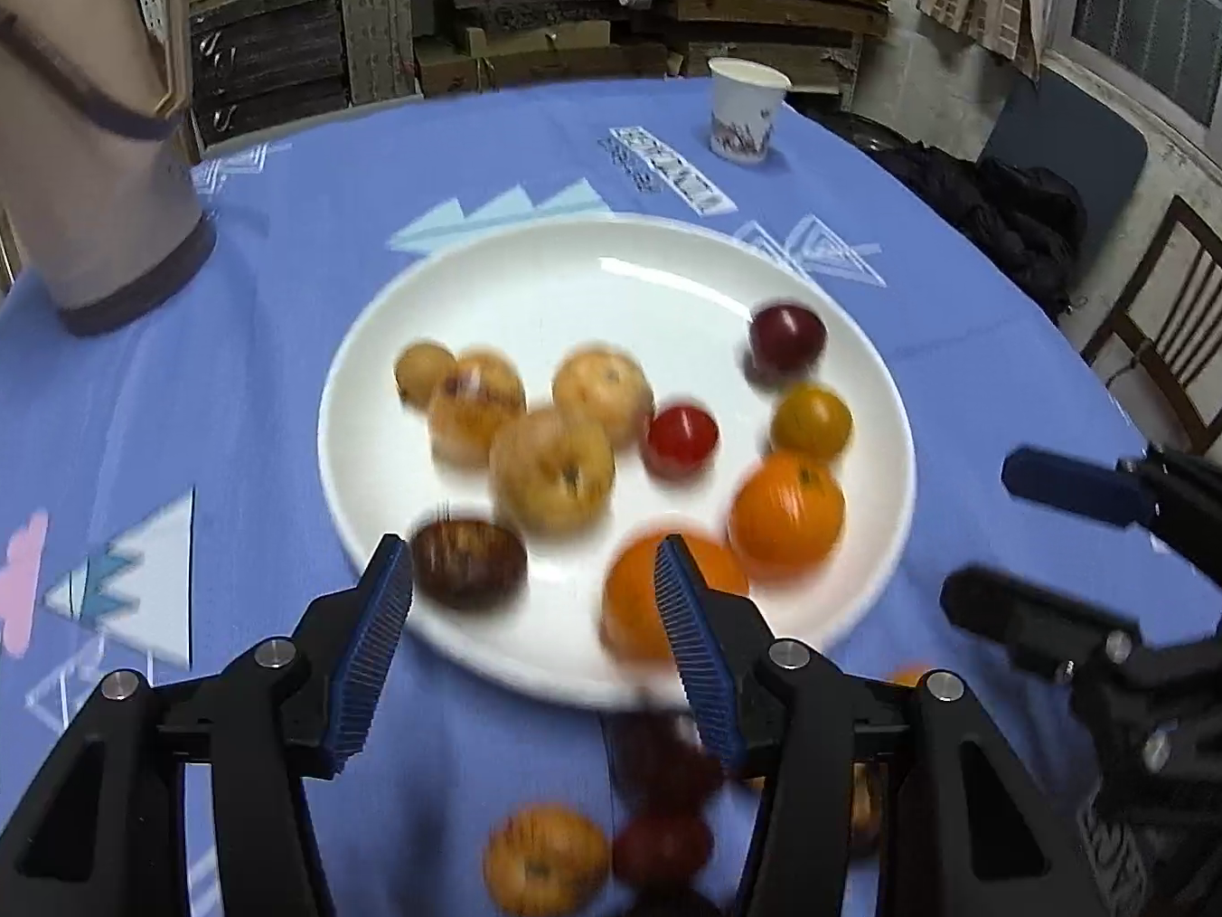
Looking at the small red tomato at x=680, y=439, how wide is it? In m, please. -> Something like 0.028m.
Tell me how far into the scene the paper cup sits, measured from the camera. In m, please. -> I'd estimate 0.388m.
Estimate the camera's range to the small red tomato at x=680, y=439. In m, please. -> 0.212m from the camera.
